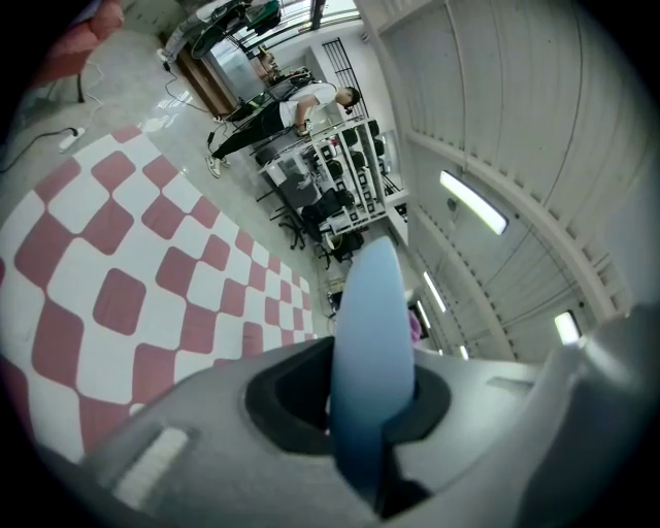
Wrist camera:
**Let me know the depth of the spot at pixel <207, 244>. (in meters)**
Maybe 0.300 meters.

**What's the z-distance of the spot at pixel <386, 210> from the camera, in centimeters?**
Looks like 360.1 centimeters.

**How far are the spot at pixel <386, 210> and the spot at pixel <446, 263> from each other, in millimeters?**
I get 2047 millimeters.

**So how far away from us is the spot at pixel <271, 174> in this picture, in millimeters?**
Depth: 2220 millimeters.

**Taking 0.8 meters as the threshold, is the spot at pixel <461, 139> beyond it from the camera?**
Yes

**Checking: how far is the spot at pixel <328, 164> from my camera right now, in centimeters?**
Approximately 248.6 centimeters.

